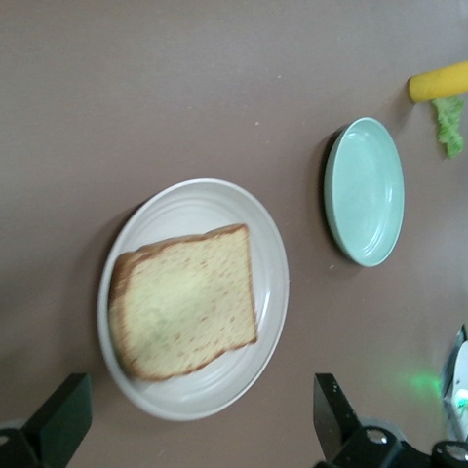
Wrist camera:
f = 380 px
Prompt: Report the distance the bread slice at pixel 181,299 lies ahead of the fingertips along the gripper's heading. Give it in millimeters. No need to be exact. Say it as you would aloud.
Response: one hundred forty-seven millimetres

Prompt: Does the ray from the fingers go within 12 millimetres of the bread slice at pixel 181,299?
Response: no

